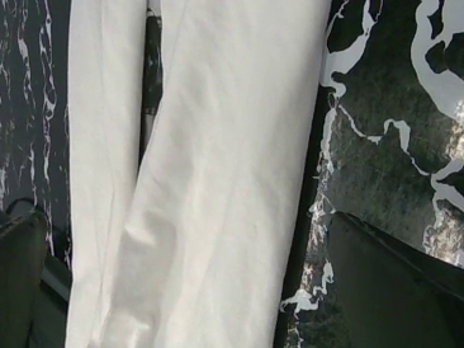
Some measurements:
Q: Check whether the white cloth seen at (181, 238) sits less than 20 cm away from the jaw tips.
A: Yes
